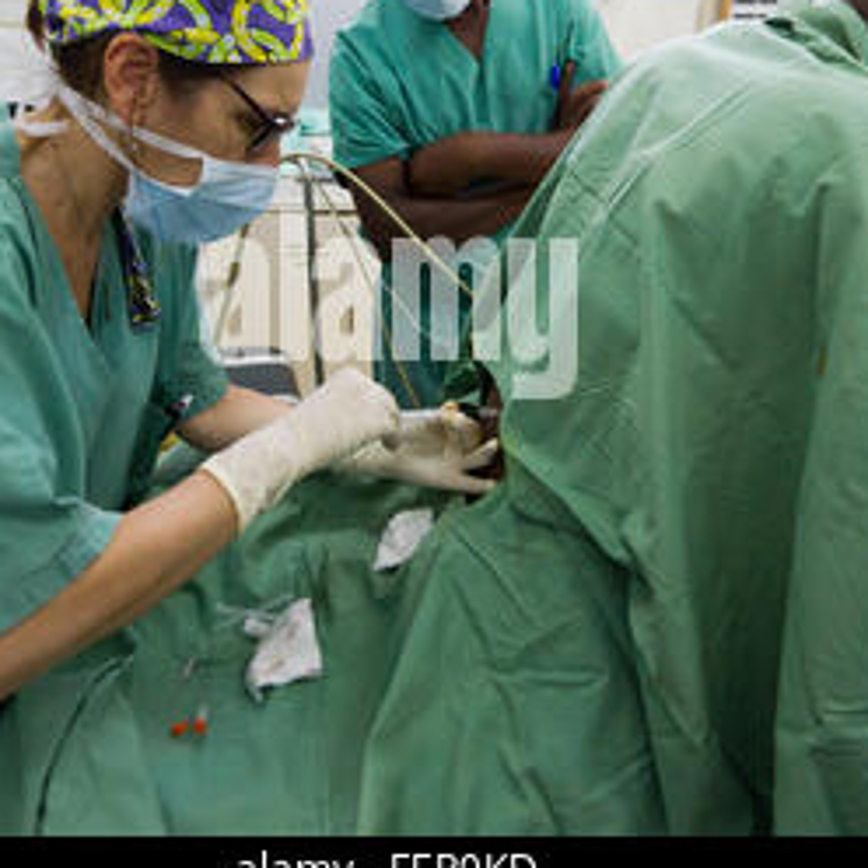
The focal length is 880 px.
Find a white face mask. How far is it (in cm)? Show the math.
Position in the image: (169, 201)
Edge pixels: (26, 120), (253, 218)
Span in pixels = √((253 − 26)² + (218 − 120)²) = 247 px
Actual span ≈ 20.9 cm
Depth = focal length × actual span ÷ span in pixels = 880 × 20.9 ÷ 247 = 74.5 cm
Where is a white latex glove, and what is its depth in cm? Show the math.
Position in the image: (302, 442)
Edge pixels: (225, 491), (386, 390)
Span in pixels = √((386 − 225)² + (491 − 390)²) = 190 px
Actual span ≈ 16.2 cm
Depth = focal length × actual span ÷ span in pixels = 880 × 16.2 ÷ 190 = 75.0 cm
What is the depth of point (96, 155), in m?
0.703
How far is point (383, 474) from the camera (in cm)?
86.0
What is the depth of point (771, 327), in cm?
55.6
